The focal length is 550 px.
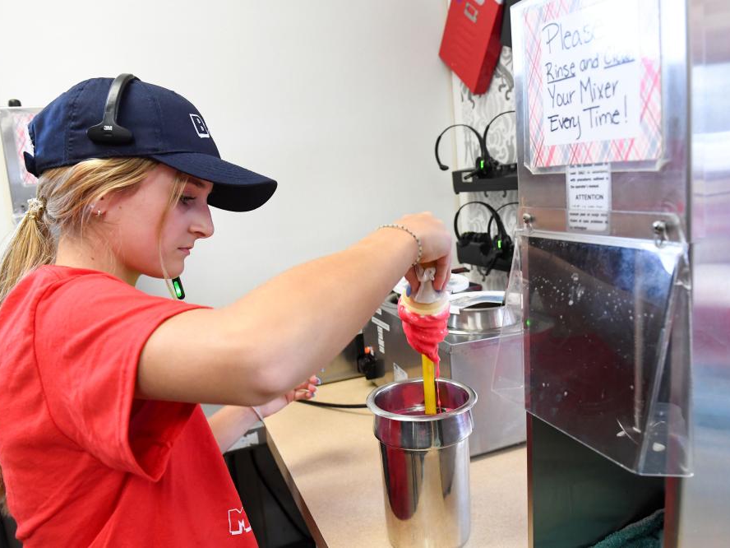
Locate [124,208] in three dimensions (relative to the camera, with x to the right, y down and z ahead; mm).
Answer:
(-298, -81, 687)

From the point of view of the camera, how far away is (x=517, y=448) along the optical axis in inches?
45.1

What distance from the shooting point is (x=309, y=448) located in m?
1.24

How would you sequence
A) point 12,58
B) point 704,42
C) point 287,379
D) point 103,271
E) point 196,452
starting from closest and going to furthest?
point 704,42, point 287,379, point 103,271, point 196,452, point 12,58

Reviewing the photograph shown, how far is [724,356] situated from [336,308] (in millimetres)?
354

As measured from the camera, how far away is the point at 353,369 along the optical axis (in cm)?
167

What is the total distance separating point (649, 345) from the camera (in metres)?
0.48

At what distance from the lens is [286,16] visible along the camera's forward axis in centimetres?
167

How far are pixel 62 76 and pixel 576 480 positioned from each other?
1.57 metres

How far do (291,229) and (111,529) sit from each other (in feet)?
3.80

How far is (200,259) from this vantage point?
5.43 feet

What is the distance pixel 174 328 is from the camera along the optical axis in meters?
0.53

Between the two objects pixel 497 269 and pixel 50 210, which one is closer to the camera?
pixel 50 210

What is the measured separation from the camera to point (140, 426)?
0.62 m

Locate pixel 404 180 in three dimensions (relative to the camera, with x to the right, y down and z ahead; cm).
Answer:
(13, -31, 185)

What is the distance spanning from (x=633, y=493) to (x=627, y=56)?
542 mm

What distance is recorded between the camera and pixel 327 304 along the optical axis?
1.86ft

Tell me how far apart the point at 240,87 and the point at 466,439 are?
4.14 ft

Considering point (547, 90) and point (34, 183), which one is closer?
point (547, 90)

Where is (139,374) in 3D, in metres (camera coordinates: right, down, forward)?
(-0.21, 0.10, 0.53)

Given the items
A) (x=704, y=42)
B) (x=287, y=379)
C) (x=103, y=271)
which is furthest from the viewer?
(x=103, y=271)

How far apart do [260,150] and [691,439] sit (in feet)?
4.76

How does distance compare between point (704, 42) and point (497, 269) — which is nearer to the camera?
point (704, 42)
